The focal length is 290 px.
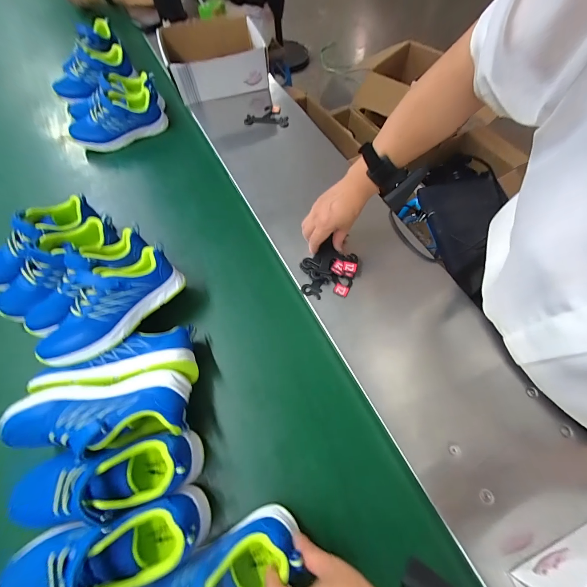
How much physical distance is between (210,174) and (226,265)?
27.0 cm

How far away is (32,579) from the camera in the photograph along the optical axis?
0.322 m

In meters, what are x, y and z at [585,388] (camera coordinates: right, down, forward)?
(0.211, 0.069, 0.196)

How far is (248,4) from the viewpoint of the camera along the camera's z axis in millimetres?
1118

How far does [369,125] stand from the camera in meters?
1.492

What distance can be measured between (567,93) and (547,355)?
0.192 m

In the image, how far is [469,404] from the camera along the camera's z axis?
48.3 centimetres

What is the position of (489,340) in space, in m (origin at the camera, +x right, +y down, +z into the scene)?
(0.328, 0.079, 0.464)

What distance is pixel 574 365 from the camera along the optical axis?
196 mm

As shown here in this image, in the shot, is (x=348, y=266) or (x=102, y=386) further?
(x=348, y=266)

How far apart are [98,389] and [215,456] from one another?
174 mm

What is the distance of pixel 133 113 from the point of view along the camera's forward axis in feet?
2.248

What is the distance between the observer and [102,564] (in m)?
0.318

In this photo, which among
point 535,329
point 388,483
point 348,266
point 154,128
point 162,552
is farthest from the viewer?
point 154,128

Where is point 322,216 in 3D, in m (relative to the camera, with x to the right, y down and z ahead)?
(0.046, -0.117, 0.446)

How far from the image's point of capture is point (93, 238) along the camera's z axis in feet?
1.701

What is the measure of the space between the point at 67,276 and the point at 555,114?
58.6 cm

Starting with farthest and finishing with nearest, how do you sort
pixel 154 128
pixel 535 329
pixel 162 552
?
1. pixel 154 128
2. pixel 162 552
3. pixel 535 329

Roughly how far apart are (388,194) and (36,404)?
0.529 m

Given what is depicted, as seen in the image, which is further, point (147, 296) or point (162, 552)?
point (147, 296)

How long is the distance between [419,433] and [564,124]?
0.501 metres

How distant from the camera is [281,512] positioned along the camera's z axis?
14.17 inches

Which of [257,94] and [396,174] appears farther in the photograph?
[257,94]
